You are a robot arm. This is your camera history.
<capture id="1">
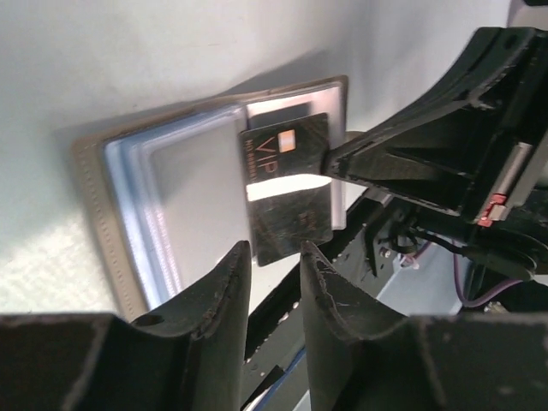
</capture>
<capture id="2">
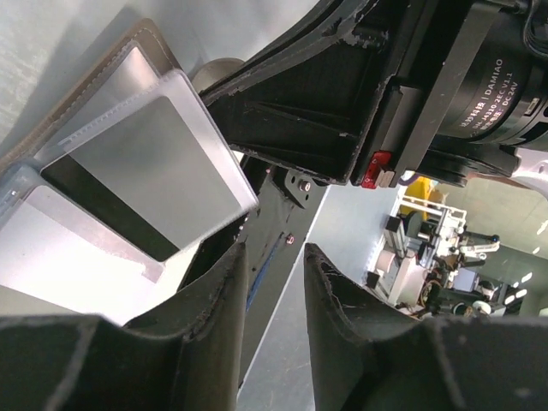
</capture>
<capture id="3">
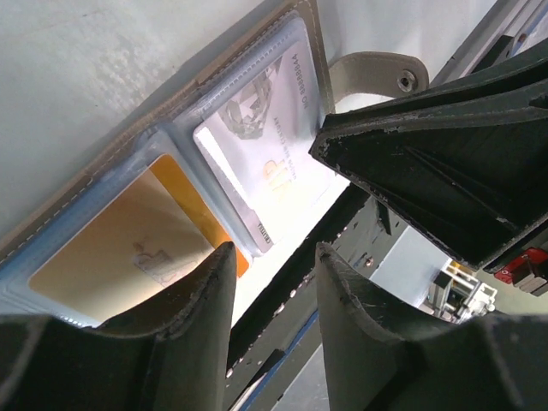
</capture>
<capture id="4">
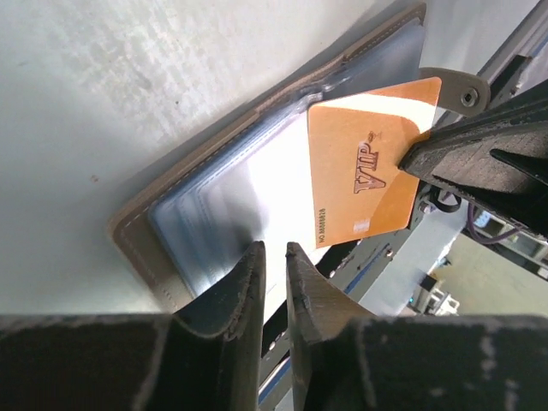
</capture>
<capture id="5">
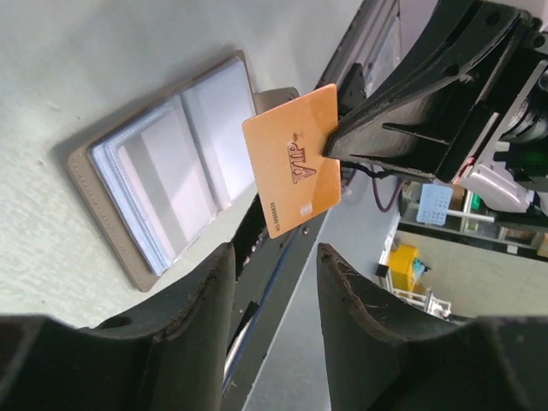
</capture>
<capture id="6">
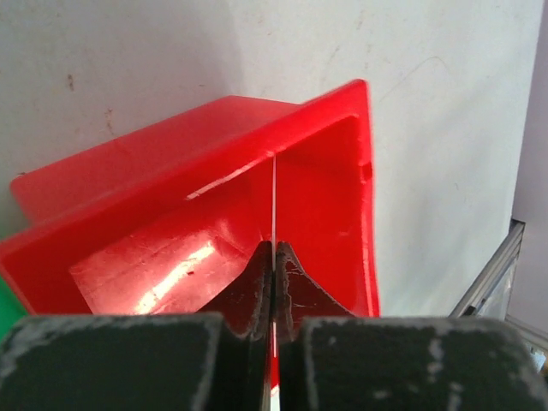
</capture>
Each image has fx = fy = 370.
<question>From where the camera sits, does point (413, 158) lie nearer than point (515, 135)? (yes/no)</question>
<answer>Yes.</answer>
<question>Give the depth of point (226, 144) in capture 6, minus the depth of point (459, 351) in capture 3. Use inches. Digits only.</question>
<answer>2.5</answer>
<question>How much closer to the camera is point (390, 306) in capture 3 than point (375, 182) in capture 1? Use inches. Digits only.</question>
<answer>5.3</answer>
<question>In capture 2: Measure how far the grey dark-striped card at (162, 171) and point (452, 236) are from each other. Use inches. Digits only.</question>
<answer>98.7</answer>
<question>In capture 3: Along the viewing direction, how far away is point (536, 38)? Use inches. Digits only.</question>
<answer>15.4</answer>
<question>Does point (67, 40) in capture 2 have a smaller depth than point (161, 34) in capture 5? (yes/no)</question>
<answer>Yes.</answer>
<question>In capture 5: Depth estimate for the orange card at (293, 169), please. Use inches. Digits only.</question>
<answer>7.9</answer>
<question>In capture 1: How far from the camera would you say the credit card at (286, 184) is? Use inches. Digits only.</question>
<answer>8.2</answer>
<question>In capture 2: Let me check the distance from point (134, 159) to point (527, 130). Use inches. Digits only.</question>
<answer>6.7</answer>
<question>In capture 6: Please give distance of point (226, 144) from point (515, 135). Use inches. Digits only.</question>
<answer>21.3</answer>
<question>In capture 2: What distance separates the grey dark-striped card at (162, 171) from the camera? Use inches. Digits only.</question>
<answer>6.6</answer>
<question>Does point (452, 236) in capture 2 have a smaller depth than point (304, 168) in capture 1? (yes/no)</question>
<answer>No.</answer>
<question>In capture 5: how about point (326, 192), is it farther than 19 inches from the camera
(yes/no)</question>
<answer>No.</answer>
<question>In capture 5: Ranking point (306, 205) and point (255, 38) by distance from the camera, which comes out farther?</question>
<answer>point (255, 38)</answer>
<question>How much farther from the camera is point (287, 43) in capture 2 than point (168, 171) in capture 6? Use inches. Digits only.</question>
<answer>2.7</answer>
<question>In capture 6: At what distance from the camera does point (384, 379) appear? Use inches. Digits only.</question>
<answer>1.2</answer>
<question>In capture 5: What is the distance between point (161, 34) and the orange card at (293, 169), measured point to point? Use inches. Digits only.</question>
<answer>4.5</answer>
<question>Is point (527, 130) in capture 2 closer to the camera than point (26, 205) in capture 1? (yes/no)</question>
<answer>No.</answer>
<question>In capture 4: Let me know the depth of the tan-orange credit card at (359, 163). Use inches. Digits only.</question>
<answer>6.2</answer>
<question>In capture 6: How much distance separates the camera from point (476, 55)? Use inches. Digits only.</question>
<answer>13.9</answer>
